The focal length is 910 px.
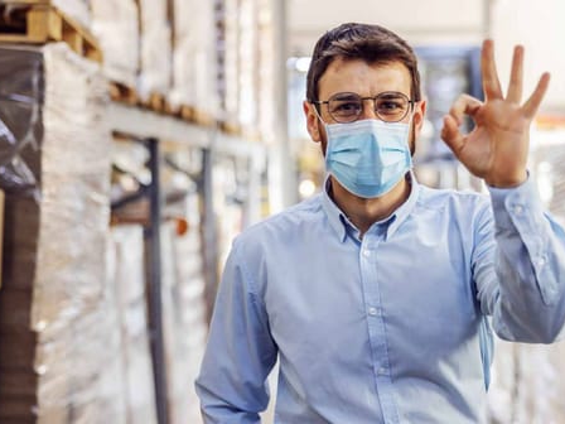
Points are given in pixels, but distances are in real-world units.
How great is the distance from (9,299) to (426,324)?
1727 millimetres

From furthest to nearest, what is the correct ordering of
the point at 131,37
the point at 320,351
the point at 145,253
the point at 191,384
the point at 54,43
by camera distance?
the point at 191,384 → the point at 145,253 → the point at 131,37 → the point at 54,43 → the point at 320,351

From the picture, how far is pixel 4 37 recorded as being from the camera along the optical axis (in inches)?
123

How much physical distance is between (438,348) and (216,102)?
473cm

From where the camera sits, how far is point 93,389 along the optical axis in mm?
3605

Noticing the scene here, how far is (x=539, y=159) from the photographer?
15.9 feet

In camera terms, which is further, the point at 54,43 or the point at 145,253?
the point at 145,253

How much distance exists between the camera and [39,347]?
3.04 m

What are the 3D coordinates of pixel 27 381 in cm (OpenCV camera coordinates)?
(-83, 55, 302)

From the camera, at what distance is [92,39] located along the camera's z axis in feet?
11.8

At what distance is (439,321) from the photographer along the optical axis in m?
1.76

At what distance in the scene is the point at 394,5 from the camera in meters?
11.8

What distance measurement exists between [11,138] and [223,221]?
4771 mm

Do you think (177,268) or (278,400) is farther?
(177,268)

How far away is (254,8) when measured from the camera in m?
8.53

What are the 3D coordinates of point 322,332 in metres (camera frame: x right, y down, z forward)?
(0.08, 0.24, 1.80)

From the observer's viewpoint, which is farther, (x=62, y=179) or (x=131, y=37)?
(x=131, y=37)

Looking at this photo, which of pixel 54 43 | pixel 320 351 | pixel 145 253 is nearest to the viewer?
pixel 320 351

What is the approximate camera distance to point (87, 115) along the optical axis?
3446 millimetres

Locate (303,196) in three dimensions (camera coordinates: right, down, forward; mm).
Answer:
(272, -206, 11858)

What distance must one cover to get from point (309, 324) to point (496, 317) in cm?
38

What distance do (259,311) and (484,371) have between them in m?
0.49

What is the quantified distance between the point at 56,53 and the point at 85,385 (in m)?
1.25
